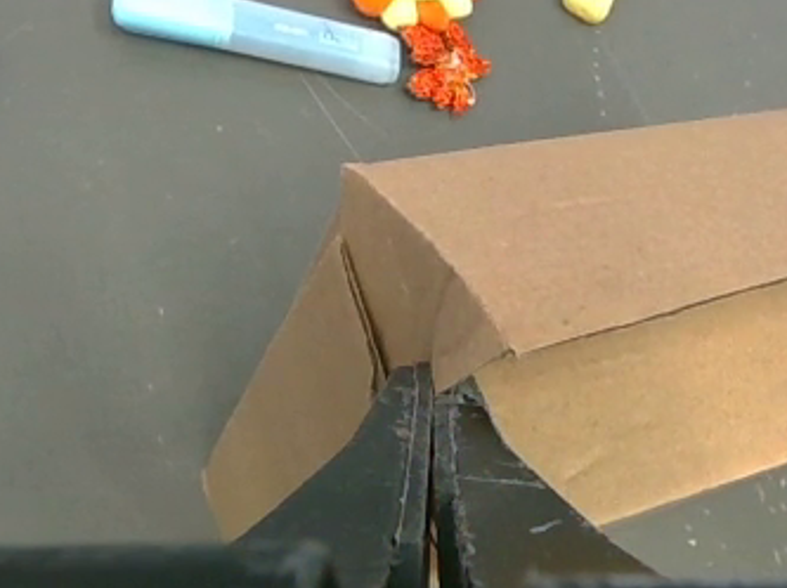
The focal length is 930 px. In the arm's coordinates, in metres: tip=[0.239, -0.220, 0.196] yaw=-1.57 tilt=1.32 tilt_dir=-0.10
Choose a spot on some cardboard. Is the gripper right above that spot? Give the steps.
Cardboard: at (528, 282)
Going straight down, the gripper lands at: (433, 392)
Error right in the image ~ 0.005 m
Error up in the image ~ 0.009 m
Image right, in the arm's axes = (cos(yaw), sin(yaw)) = (cos(-1.57), sin(-1.57)) = (0.001, -1.000)
Image up, in the arm's axes = (-sin(yaw), cos(yaw)) = (1.000, 0.001)
Move = error right * image right + error up * image up = 0.005 * (0.001, -1.000) + 0.009 * (1.000, 0.001) = (0.009, -0.005) m
Target = tip + move = (0.239, -0.220) + (0.009, -0.005) = (0.248, -0.225) m
Distance to move = sqrt(0.009**2 + (-0.005)**2) = 0.010 m
Lined up (within 0.02 m)? 0.010 < 0.02, so yes
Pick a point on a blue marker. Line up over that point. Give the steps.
Blue marker: at (150, 5)
Going straight down, the gripper lands at: (433, 392)
Error right in the image ~ -0.055 m
Error up in the image ~ 0.199 m
Image right, in the arm's axes = (cos(yaw), sin(yaw)) = (cos(-1.57), sin(-1.57)) = (0.001, -1.000)
Image up, in the arm's axes = (-sin(yaw), cos(yaw)) = (1.000, 0.001)
Move = error right * image right + error up * image up = -0.055 * (0.001, -1.000) + 0.199 * (1.000, 0.001) = (0.199, 0.055) m
Target = tip + move = (0.239, -0.220) + (0.199, 0.055) = (0.438, -0.165) m
Distance to move = sqrt(0.199**2 + 0.055**2) = 0.206 m
Lined up already (within 0.02 m)? 0.206 >= 0.02, so no
